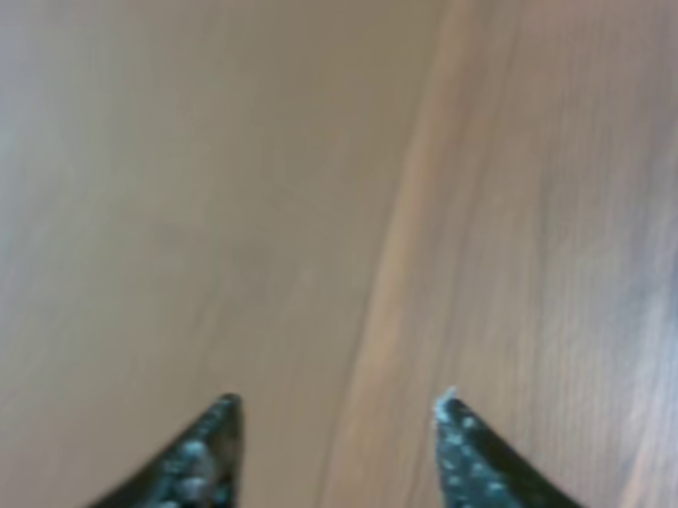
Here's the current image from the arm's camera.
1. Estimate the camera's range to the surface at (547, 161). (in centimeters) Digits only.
48.5
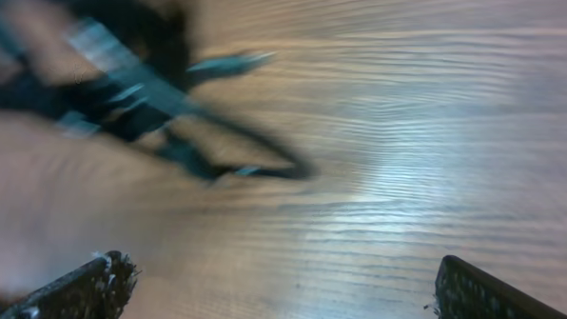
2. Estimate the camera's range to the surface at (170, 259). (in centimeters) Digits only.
35.5
